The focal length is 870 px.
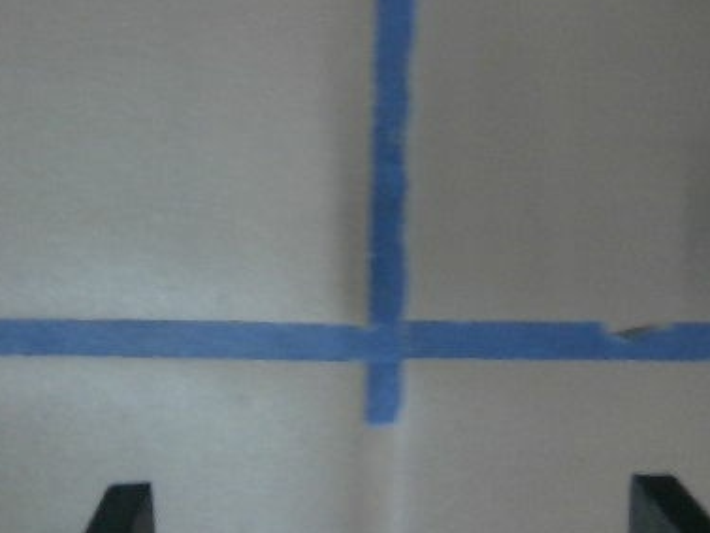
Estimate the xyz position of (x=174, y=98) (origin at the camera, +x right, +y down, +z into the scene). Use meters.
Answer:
(-0.045, -0.042, 0.213)

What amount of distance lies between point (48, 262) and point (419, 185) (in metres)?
0.10

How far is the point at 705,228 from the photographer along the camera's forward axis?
217mm

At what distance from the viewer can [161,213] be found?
0.22 metres

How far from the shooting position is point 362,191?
0.713 feet

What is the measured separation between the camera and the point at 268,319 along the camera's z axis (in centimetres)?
22.4

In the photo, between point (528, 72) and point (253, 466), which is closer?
point (528, 72)

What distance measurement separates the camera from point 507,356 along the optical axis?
0.22 metres

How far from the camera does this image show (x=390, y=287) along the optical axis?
22.2 centimetres

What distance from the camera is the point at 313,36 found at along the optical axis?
8.28 inches

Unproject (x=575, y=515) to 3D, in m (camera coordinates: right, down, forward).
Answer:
(0.057, 0.064, 0.232)

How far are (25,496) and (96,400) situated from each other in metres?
0.03

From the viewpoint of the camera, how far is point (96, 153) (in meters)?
0.22

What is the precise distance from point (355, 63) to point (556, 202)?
61 millimetres

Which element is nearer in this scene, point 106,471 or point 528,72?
point 528,72

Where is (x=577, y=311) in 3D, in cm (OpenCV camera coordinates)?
(5.6, 1.1, 22.2)

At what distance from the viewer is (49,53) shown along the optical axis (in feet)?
0.69

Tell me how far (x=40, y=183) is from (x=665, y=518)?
16.1cm

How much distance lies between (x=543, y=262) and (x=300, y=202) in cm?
6.3

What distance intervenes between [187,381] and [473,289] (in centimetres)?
7.7
